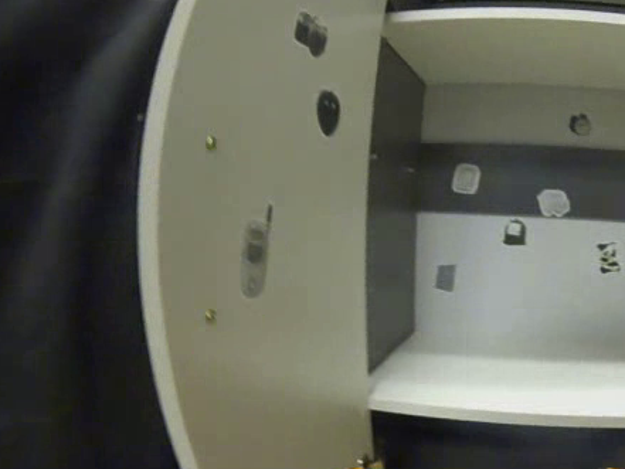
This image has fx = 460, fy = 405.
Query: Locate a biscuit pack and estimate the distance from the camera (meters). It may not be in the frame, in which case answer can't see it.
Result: can't see it
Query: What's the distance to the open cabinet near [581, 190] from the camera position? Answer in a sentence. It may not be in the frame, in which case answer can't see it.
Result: The distance from the camera to the open cabinet near [581, 190] comes out to 0.549 m.
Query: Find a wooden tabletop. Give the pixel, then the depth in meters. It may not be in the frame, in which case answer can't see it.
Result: can't see it
